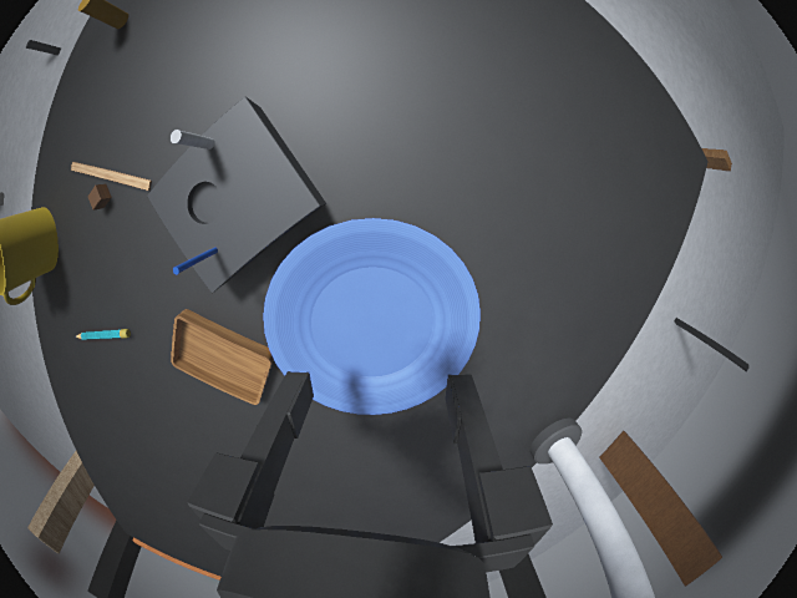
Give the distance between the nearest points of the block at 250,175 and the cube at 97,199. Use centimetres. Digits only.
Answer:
9
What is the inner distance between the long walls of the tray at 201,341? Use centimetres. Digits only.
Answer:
6
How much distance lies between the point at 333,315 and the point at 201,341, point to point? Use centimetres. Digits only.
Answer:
15
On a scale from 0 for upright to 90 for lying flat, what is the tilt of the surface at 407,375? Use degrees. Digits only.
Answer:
69
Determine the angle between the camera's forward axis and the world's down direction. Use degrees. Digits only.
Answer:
22
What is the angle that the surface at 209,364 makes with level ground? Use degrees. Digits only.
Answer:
1
